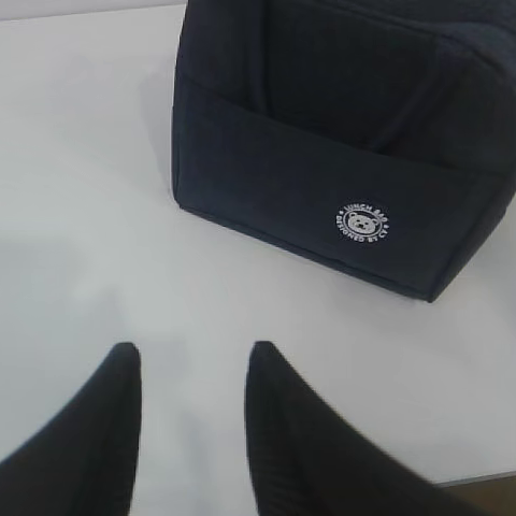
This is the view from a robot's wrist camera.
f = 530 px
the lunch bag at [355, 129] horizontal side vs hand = right
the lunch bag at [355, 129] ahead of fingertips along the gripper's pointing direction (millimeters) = 195
